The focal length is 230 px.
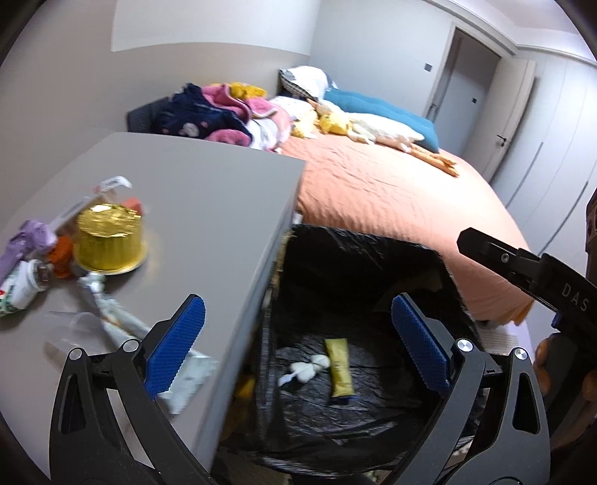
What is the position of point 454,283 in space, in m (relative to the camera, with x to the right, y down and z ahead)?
(0.278, 0.083, 0.338)

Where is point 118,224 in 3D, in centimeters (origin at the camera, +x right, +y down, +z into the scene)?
(-16.2, -1.2, 15.9)

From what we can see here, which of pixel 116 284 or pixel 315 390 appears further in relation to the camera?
pixel 315 390

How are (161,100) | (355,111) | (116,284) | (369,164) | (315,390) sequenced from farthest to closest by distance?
(355,111)
(369,164)
(161,100)
(315,390)
(116,284)

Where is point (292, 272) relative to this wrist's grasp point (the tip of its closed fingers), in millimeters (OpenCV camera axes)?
(-13, 34, 323)

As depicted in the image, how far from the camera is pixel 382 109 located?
1536 millimetres

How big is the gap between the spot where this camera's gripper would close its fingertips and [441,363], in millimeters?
87

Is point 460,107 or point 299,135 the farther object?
point 460,107

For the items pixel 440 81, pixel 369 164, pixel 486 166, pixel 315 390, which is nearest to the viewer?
pixel 315 390

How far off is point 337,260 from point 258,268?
0.797ft

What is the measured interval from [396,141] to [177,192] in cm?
146.9

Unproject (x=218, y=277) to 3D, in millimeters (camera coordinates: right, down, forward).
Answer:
(-73, 36, 197)

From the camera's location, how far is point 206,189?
283 millimetres

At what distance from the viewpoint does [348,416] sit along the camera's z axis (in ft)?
1.107

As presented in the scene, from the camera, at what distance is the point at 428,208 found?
924mm

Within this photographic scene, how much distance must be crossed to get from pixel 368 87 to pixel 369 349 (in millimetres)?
2792

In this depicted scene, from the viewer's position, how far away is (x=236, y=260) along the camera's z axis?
0.215 m

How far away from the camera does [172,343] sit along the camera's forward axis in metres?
0.074

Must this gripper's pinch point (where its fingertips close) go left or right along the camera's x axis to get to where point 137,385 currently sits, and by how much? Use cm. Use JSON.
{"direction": "left", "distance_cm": 4.8}

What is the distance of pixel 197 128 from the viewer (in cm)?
50.3

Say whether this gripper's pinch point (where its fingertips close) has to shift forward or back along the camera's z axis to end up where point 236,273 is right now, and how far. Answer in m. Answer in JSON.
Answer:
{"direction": "forward", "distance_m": 0.074}

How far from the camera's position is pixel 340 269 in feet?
1.447

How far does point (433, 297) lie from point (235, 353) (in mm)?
387

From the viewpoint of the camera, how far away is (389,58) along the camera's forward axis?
1935 mm

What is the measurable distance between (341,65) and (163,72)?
7.999ft

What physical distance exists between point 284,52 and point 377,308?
1772mm

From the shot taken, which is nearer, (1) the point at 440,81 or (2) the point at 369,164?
(2) the point at 369,164
